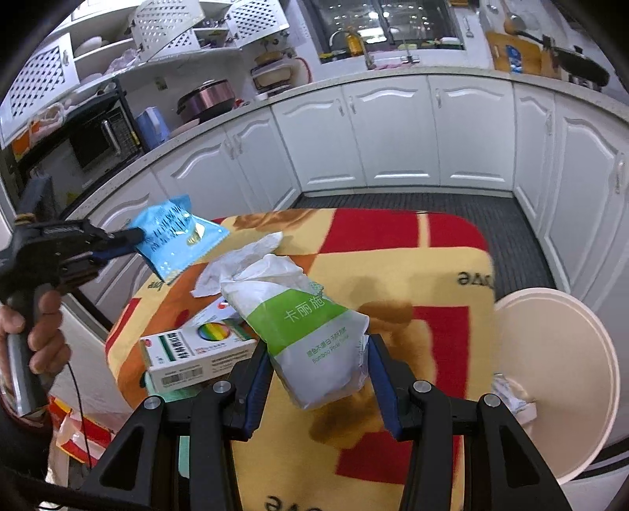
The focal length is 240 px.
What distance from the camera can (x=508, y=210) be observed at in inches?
38.23

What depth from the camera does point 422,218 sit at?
0.30 meters

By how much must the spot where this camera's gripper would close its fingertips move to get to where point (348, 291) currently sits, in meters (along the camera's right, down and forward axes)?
(0.032, -0.024, 0.123)

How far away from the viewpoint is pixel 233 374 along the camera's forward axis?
85mm

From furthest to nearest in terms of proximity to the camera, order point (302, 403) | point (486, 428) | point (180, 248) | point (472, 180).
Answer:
1. point (472, 180)
2. point (180, 248)
3. point (302, 403)
4. point (486, 428)

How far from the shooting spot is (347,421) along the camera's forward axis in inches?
6.31

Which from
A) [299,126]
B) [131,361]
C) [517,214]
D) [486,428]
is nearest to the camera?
[486,428]

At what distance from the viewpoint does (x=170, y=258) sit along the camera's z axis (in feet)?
0.60

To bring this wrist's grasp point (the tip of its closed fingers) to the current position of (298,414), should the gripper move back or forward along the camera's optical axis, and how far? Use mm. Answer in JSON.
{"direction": "forward", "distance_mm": 46}

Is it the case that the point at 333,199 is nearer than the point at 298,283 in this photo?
No

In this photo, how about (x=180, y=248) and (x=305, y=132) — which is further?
(x=305, y=132)

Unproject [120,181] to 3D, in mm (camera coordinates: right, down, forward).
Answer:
(-625, -313, 540)

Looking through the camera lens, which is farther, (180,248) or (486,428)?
(180,248)

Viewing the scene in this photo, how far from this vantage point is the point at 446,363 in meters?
0.17

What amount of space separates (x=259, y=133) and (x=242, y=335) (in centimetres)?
128.4

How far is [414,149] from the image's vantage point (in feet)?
3.64

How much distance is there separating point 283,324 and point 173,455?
0.231 feet

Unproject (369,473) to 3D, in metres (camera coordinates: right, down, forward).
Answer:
(0.037, 0.135, 0.126)

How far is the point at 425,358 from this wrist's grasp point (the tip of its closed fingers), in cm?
10.4

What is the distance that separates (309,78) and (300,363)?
201.1 centimetres

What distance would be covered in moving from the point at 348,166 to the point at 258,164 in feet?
1.76

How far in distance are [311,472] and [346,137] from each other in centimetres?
143.8

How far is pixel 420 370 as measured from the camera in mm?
171

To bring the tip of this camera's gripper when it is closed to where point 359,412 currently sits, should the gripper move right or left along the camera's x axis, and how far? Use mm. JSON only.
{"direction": "right", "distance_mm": 31}

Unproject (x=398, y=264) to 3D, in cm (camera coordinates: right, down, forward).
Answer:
(9.0, -1.7, 25.6)

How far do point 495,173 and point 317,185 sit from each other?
112.2 cm

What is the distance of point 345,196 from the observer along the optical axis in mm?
1498
